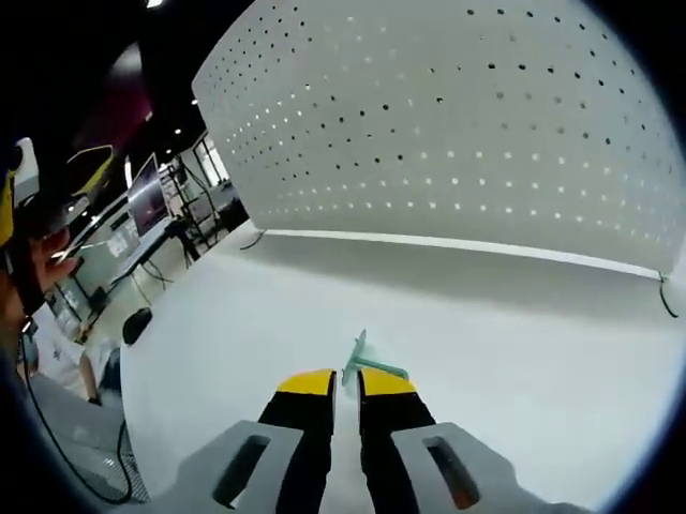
Q1. closer one? the spot at [307, 107] / the spot at [423, 414]
A1. The spot at [423, 414].

Q2. Estimate the distance between the camera and the spot at [200, 426].
A2. 0.134 m.

Q3. What's the length of the vector from the spot at [191, 345] to the spot at [307, 107]?
A3. 0.322 m.

Q4. need distance the spot at [417, 91] to the spot at [423, 414]
A4. 0.214 m.

Q5. Estimate the camera's range to the spot at [519, 345].
A5. 0.118 m.

Q6. Which of these is closer to the viewer: the spot at [417, 91] or the spot at [191, 345]?
A6. The spot at [417, 91].

Q7. Could you estimate how far the spot at [227, 89] is from the camera?
A7. 0.230 m.

